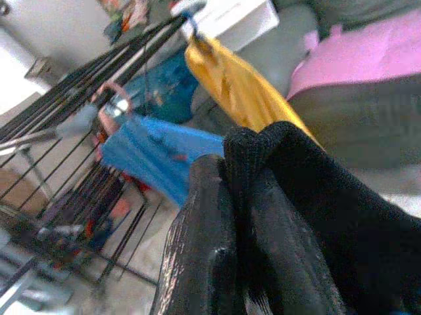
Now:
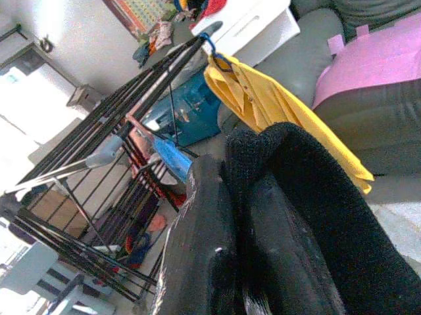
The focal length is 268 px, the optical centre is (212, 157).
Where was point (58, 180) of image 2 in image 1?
[20, 151]
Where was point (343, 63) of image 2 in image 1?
[317, 59]
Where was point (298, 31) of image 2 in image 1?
[278, 22]
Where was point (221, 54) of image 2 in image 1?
[203, 36]
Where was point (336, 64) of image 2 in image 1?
[310, 59]
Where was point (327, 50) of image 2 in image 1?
[303, 45]
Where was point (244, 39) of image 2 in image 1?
[224, 24]
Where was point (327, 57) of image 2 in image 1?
[302, 51]
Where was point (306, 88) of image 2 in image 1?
[282, 79]
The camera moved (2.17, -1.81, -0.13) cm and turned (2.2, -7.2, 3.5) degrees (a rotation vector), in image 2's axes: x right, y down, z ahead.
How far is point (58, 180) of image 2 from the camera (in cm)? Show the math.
In image 1: (20, 151)
Lens distortion: small
With the camera's turn undone = (20, 151) rotated by (-2.2, 7.2, -3.5) degrees = (67, 171)
Shift in x = 67 - 58 = 9 px, too small to triangulate
Depth by eye ≈ 56.4 cm
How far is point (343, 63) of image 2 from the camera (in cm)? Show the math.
In image 1: (317, 59)
Lens distortion: small
With the camera's turn undone = (317, 59) rotated by (-2.2, 7.2, -3.5) degrees = (350, 58)
Shift in x = 350 - 343 = 7 px, too small to triangulate
Depth by eye ≈ 88.8 cm
